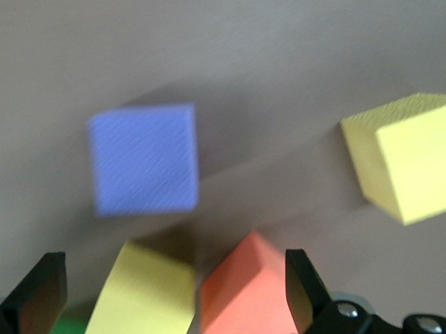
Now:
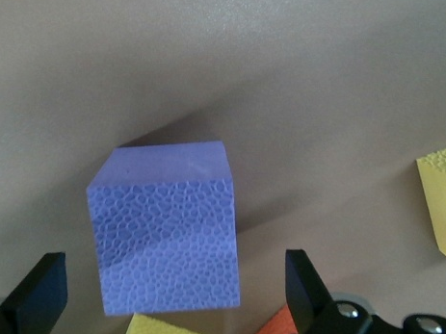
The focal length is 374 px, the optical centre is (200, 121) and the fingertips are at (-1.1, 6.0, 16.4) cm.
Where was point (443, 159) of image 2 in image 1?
[358, 116]
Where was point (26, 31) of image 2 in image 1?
[51, 23]
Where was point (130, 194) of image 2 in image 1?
[116, 125]
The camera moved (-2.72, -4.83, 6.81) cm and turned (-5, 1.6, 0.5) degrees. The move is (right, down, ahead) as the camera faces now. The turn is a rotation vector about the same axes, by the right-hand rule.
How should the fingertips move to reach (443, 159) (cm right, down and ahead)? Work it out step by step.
Same point in image 1: (358, 116)
Lens distortion: small
With the camera's turn undone = (358, 116) rotated by (5, -1.6, -0.5) degrees = (346, 82)
Disparity in x = 346 - 443 = -97 px
Pixels from centre = 346 - 200 = 146 px
Depth = (focal length * move right - pixels from centre * move ahead) / disparity = (374 * (-2.72) - 146 * 6.81) / (-97) = (-1017.28 - 994.26) / (-97) = -2011.54 / (-97) = 20.7 cm
Right of the camera ≈ 13.6 cm
Down from the camera ≈ 2.1 cm
Offset = (right, down, depth) - fingertips = (13.6, 2.1, 20.7) - (-1.1, 6.0, 16.4) = (14.7, -3.9, 4.3) cm
Is that point where the fingertips would close? no
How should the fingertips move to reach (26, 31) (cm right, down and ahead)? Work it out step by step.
Same point in image 1: (51, 23)
Lens distortion: small
With the camera's turn undone = (51, 23) rotated by (5, -1.6, -0.5) degrees = (33, -13)
Disparity in y = -13 - 31 = -44 px
Pixels from centre = -13 - 121 = -134 px
Depth = (focal length * move down - pixels from centre * move ahead) / disparity = (374 * (-4.83) - (-134) * 6.81) / (-44) = (-1806.42 - (-912.54)) / (-44) = -893.88 / (-44) = 20.3 cm
Right of the camera = (x - centre x) * depth / focal length = (26 - 200) * 20.3 / 374 = -9.4 cm
Down from the camera = (y - centre y) * depth / focal length = (31 - 121) * 20.3 / 374 = -4.9 cm
Offset = (right, down, depth) - fingertips = (-9.4, -4.9, 20.3) - (-1.1, 6.0, 16.4) = (-8.3, -10.9, 3.9) cm
Is that point where the fingertips would close? no
